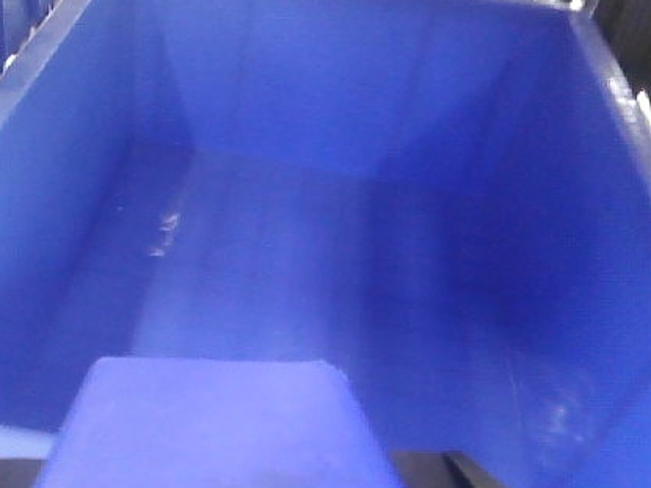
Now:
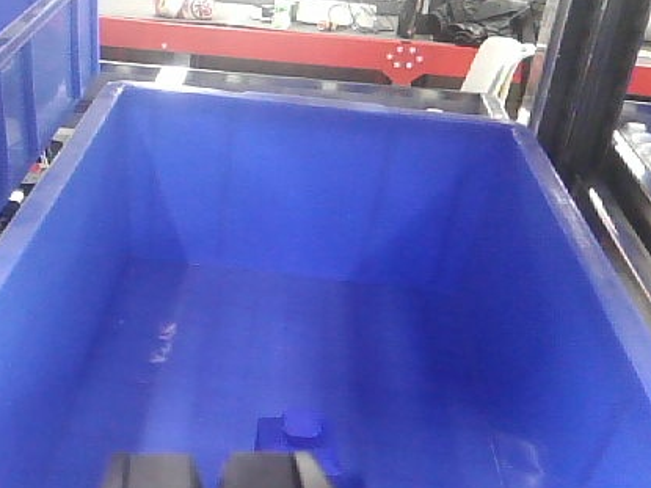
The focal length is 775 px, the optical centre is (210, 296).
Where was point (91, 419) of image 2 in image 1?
[81, 313]
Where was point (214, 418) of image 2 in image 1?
[213, 319]
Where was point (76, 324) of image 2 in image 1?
[68, 208]
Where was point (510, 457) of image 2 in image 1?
[530, 382]
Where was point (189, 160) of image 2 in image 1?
[203, 31]
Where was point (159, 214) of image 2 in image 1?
[167, 91]
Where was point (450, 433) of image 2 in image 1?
[466, 351]
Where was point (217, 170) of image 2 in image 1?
[234, 44]
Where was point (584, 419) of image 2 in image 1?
[623, 349]
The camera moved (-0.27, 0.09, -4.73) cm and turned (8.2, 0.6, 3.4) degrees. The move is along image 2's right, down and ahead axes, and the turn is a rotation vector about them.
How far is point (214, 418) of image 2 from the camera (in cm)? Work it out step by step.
In image 1: (213, 319)
Lens distortion: small
With the camera's turn undone = (213, 319) rotated by (-8.2, -0.6, -3.4) degrees = (210, 431)
Parallax in y = 431 - 418 = 13 px
Pixels from centre = 431 - 296 = 135 px
Depth = (focal length × move down - pixels from centre × move ahead) / parallax = (775 × 0.09 - 135 × (-4.73)) / 13 = (69.75 - (-638.55)) / 13 = 708.3 / 13 = 54.5 cm
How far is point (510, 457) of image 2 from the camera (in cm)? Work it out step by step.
In image 1: (530, 382)
Lens distortion: small
With the camera's turn undone = (530, 382) rotated by (-8.2, -0.6, -3.4) degrees = (536, 477)
Parallax in x = 536 - 510 = 26 px
Pixels from centre = 536 - 210 = 326 px
Depth = (focal length × move right - pixels from centre × move ahead) / parallax = (775 × (-0.27) - 326 × (-4.73)) / 26 = (-209.25 - (-1541.98)) / 26 = 1332.73 / 26 = 51.3 cm
